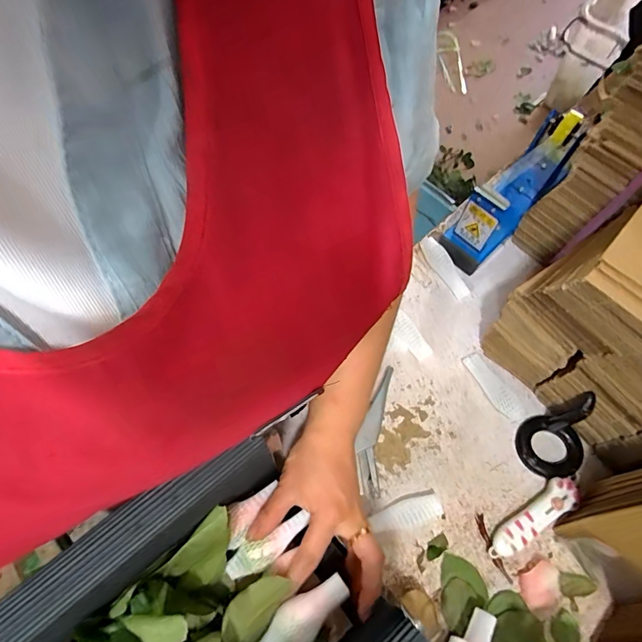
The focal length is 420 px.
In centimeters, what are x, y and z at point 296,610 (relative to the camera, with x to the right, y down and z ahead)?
(-1.9, 22.1, 30.9)

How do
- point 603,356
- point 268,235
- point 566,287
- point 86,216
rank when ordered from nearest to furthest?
point 86,216 → point 268,235 → point 566,287 → point 603,356

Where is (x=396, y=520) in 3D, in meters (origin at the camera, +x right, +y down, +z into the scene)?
(0.079, 0.210, 0.433)

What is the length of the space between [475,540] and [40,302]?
0.45 meters

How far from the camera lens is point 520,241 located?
0.58 meters

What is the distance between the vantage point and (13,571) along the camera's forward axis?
1.12 meters

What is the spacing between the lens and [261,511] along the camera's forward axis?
0.35m

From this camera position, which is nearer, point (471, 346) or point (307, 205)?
point (307, 205)

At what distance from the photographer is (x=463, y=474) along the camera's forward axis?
456 mm

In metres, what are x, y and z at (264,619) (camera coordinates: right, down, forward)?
(-0.043, 0.228, 0.309)

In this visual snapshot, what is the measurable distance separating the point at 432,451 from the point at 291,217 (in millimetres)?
386

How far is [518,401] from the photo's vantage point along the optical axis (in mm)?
478

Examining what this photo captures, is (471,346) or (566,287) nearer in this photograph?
(566,287)

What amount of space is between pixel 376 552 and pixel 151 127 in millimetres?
324

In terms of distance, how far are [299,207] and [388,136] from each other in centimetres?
5.8

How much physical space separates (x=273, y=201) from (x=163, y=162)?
0.04m

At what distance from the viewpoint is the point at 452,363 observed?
0.52 meters

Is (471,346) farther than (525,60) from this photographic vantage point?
No

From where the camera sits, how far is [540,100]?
2.16m

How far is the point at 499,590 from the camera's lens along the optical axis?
411 millimetres

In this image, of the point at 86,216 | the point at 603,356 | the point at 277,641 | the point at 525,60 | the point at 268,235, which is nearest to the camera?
the point at 86,216

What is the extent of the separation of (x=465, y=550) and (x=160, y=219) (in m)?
0.44

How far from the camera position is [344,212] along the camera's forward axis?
17.9 centimetres
